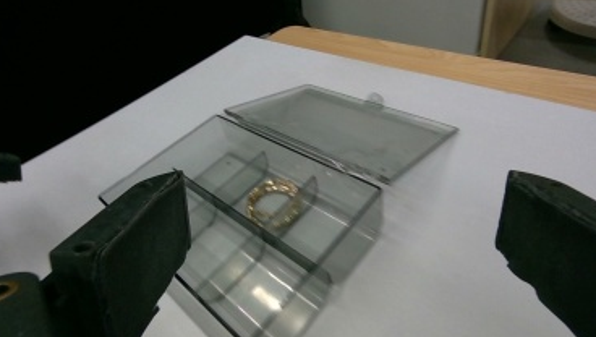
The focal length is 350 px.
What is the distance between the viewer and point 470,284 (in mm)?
214

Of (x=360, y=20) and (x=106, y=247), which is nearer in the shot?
(x=106, y=247)

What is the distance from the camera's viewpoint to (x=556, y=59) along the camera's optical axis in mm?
1397

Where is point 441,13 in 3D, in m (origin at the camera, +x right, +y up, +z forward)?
(0.547, 0.591, 1.304)

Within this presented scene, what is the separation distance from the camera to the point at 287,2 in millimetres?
1383

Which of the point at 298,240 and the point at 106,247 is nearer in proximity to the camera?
the point at 106,247

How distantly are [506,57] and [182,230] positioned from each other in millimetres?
1750

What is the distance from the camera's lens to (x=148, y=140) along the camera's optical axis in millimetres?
406

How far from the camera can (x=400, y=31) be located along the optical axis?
1431 mm

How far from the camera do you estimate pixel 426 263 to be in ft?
0.754

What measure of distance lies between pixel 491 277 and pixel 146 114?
0.414 m

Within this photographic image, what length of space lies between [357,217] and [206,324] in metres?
0.120

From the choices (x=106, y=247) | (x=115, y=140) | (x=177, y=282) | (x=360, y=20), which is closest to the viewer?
(x=106, y=247)

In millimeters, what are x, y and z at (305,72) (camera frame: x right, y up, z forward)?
(10, 123, 447)

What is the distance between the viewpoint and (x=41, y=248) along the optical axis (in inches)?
12.32

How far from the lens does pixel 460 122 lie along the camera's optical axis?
32.0 cm

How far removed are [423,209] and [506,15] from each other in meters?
1.463
